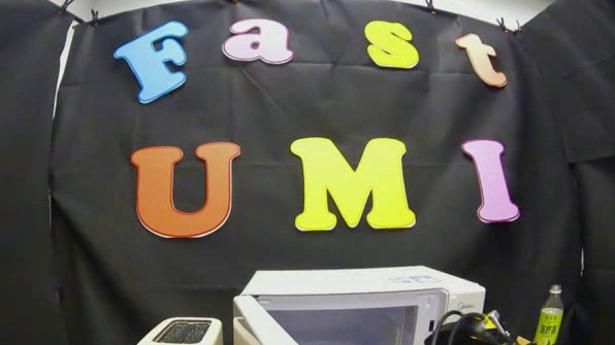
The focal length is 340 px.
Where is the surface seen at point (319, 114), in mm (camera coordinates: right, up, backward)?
(40, 193, -964)

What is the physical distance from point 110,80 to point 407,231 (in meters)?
1.050

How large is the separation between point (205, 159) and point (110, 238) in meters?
0.375

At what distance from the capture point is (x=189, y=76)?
955 millimetres

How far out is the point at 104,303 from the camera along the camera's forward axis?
0.743 m

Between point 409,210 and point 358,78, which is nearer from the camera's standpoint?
point 409,210

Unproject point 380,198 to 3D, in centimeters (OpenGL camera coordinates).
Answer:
(20.3, -7.3, -90.3)

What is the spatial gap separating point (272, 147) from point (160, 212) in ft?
1.221

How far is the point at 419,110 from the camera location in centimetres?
100.5

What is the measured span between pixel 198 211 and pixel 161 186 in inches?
5.35

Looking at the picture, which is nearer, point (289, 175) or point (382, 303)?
point (382, 303)

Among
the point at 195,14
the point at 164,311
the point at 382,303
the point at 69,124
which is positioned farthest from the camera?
the point at 195,14

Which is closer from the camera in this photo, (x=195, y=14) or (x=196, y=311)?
(x=196, y=311)

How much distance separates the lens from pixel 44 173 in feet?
2.504

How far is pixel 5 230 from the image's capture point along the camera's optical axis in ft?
1.917

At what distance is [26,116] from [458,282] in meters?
1.184

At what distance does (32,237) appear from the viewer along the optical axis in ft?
2.182

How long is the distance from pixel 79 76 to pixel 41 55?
0.181 m

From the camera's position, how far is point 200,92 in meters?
0.945

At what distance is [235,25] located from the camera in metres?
1.024

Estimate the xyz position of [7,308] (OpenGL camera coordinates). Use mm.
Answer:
(-756, -355, -510)

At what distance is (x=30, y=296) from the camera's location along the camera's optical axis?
0.594 meters

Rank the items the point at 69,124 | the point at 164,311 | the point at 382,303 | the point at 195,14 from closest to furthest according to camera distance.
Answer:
the point at 382,303 < the point at 164,311 < the point at 69,124 < the point at 195,14
